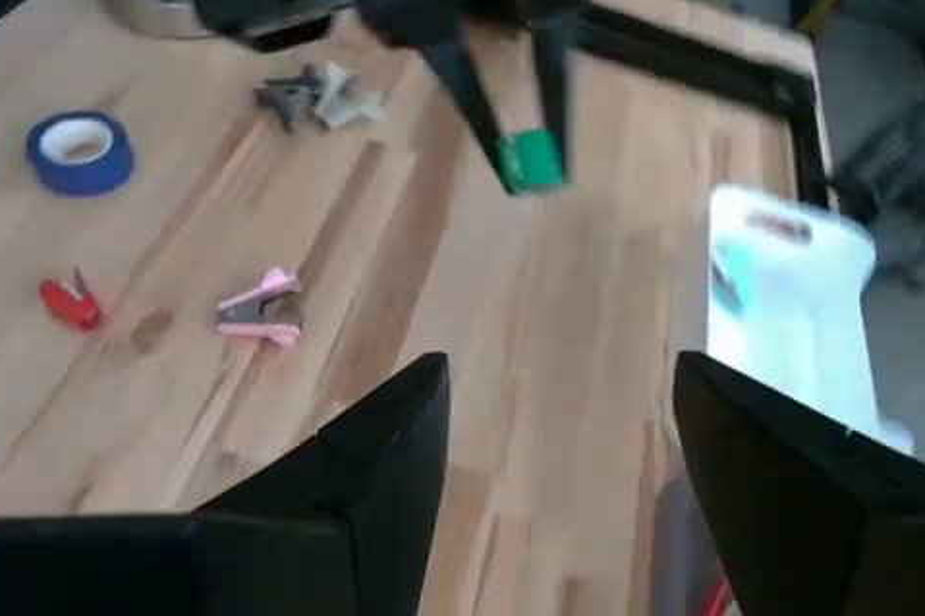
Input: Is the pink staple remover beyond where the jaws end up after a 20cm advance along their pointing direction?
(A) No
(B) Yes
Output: B
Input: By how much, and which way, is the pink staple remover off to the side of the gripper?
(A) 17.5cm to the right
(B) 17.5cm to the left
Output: B
